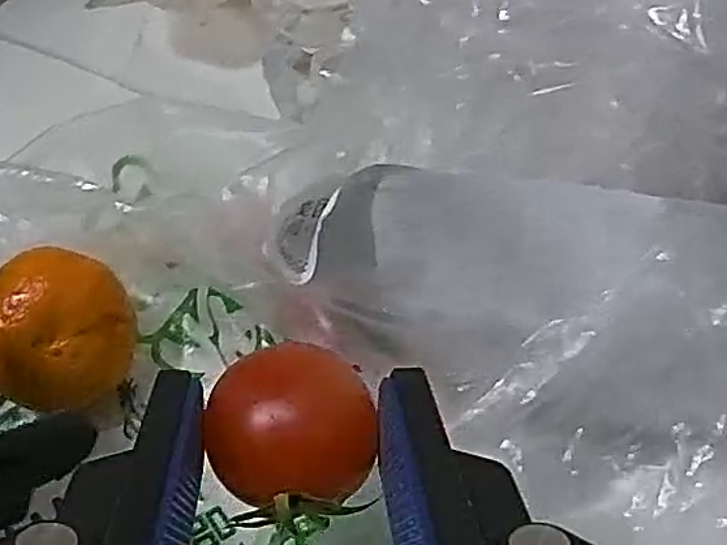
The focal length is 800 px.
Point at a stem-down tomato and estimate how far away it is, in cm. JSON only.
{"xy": [292, 424], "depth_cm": 11.3}
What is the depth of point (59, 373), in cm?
19.4
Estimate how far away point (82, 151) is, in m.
0.308
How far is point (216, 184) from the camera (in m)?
0.208
